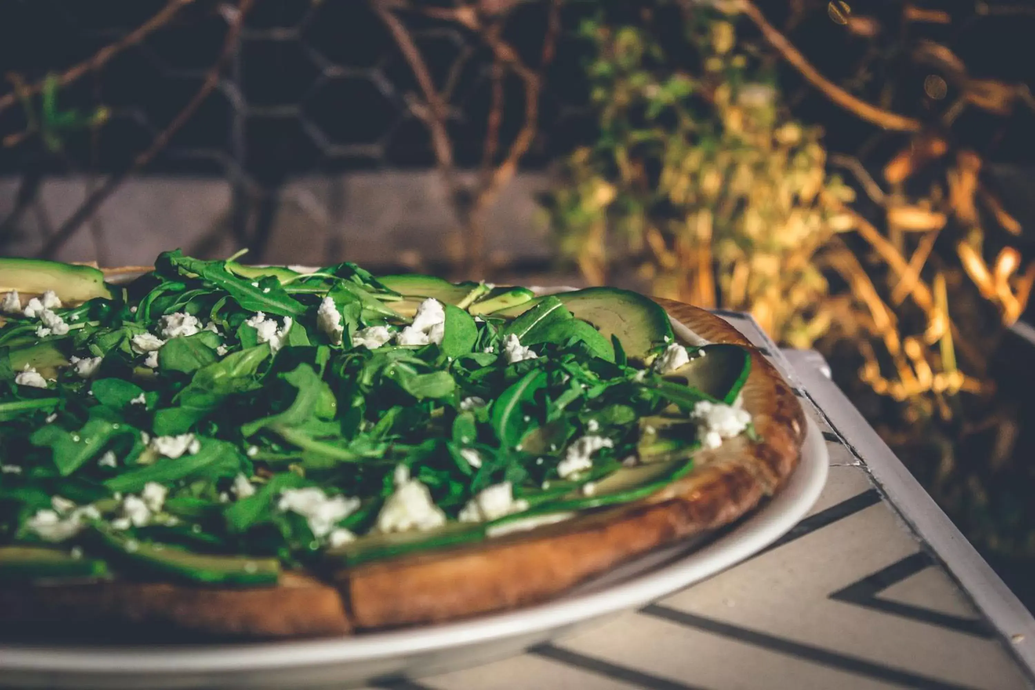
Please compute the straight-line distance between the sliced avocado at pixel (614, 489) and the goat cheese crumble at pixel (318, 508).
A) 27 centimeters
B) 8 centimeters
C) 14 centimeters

B) 8 centimeters

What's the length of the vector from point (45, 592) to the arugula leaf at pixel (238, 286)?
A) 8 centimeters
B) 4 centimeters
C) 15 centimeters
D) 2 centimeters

C) 15 centimeters

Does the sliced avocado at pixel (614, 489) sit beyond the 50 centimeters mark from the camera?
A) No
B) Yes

A) No

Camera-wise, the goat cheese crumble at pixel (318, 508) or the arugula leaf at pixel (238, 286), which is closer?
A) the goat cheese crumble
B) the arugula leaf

A) the goat cheese crumble

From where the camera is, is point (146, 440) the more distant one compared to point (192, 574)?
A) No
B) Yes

B) Yes

